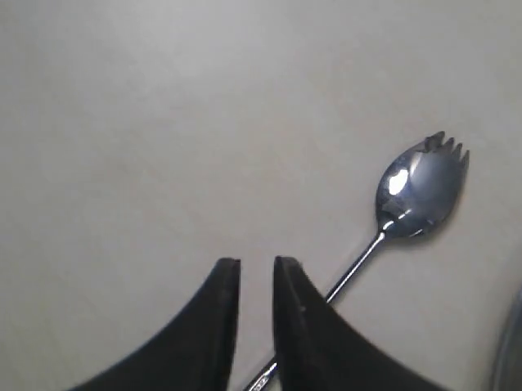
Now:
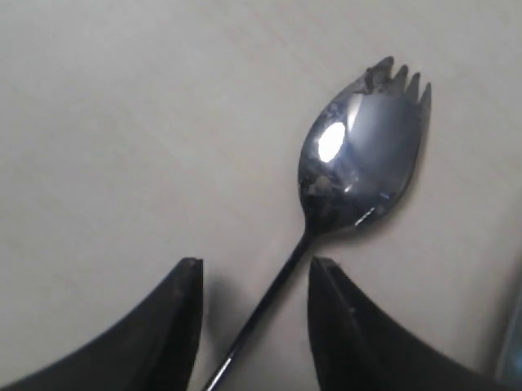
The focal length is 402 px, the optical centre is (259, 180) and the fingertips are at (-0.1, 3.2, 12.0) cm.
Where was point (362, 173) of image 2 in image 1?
[417, 203]
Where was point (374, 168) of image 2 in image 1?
[425, 202]
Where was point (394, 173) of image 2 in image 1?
[439, 206]
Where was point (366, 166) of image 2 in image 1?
[420, 199]
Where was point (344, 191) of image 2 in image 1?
[406, 212]
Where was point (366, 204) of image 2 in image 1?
[417, 225]
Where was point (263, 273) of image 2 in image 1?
[341, 263]
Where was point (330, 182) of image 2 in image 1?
[397, 204]
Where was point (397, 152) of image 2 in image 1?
[441, 192]
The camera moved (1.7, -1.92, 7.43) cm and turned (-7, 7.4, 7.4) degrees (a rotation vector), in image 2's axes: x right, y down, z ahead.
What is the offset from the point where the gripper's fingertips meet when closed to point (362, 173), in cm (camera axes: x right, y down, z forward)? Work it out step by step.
Same point in image 1: (417, 203)
Lens distortion: small
Corrected for the turn = (417, 203) rotated by (7, -7.4, -7.4) degrees = (359, 137)
Shift in y = 137 − 173 = -36 px
Pixels from centre = 137 − 180 = -43 px
Depth = (focal length × move down − pixels from centre × move ahead) ÷ shift = (402 × (-1.92) − (-43) × 7.43) ÷ (-36) = (-771.84 − (-319.49)) ÷ (-36) = -452.35 ÷ (-36) = 12.6 cm
Right of the camera = (x − centre x) × depth ÷ focal length = (362 − 259) × 12.6 ÷ 402 = 3.2 cm
Down from the camera = (y − centre y) × depth ÷ focal length = (173 − 180) × 12.6 ÷ 402 = -0.2 cm
From the fingertips = (right, down, depth) − fingertips = (3.2, -0.2, 12.6) − (-0.1, 3.2, 12.0) = (3.3, -3.4, 0.6) cm
Between the fingers? no
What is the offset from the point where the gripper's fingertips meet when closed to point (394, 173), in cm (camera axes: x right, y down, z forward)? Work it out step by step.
Same point in image 1: (439, 206)
Lens distortion: small
Corrected for the turn = (439, 206) rotated by (7, -7.4, -7.4) degrees = (379, 138)
Shift in y = 138 − 173 = -35 px
Pixels from centre = 138 − 180 = -42 px
Depth = (focal length × move down − pixels from centre × move ahead) ÷ shift = (402 × (-1.92) − (-42) × 7.43) ÷ (-35) = (-771.84 − (-312.06)) ÷ (-35) = -459.78 ÷ (-35) = 13.1 cm
Right of the camera = (x − centre x) × depth ÷ focal length = (394 − 259) × 13.1 ÷ 402 = 4.4 cm
Down from the camera = (y − centre y) × depth ÷ focal length = (173 − 180) × 13.1 ÷ 402 = -0.2 cm
From the fingertips = (right, down, depth) − fingertips = (4.4, -0.2, 13.1) − (-0.1, 3.2, 12.0) = (4.5, -3.4, 1.1) cm
Between the fingers? no
